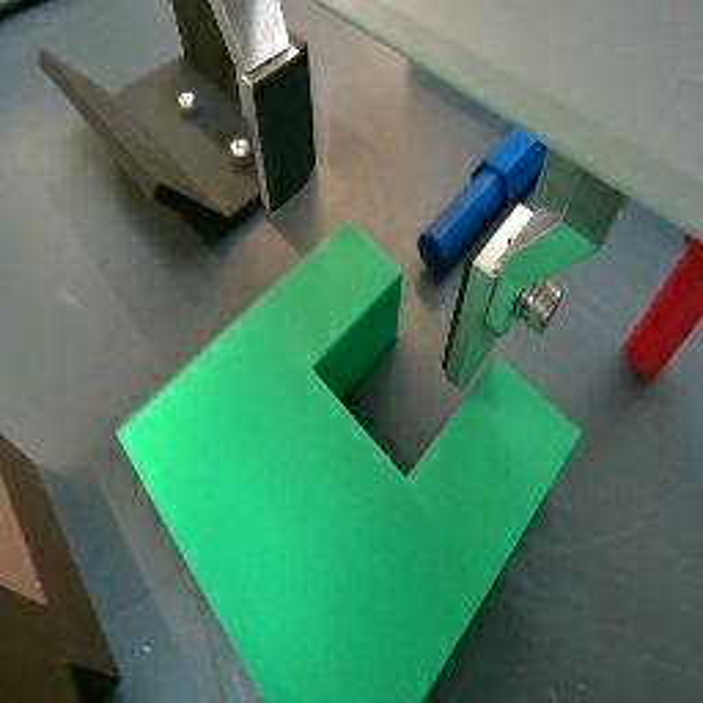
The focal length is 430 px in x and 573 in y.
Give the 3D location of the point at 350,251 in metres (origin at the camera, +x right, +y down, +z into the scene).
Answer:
(0.002, -0.028, 0.161)

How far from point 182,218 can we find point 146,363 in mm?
67

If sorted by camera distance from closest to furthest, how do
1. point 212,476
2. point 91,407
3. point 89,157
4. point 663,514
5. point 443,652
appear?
point 443,652
point 212,476
point 663,514
point 91,407
point 89,157

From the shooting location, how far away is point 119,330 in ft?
0.609

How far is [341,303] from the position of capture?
150mm

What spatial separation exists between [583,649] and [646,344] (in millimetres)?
89

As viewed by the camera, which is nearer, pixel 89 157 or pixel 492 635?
pixel 492 635

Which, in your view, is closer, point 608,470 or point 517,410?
point 517,410

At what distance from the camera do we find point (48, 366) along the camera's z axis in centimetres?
17.8

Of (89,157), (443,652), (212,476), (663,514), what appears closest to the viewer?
(443,652)

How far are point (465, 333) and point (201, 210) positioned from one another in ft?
0.419

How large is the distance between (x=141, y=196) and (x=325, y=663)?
0.199 meters

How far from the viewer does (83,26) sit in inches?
12.23

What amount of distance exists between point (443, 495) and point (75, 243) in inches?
7.81

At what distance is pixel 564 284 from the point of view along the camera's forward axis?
0.625 feet

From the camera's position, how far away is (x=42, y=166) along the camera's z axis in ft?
0.784

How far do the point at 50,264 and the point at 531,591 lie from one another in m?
0.230

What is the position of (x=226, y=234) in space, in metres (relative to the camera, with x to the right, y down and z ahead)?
(-0.057, -0.043, 0.210)

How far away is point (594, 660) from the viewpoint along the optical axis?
0.126 metres

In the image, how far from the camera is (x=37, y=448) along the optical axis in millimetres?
162

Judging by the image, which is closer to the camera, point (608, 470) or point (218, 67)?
point (608, 470)

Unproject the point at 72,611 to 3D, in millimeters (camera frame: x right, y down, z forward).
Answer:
(-78, 56, 121)

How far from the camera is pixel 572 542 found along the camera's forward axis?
141 mm
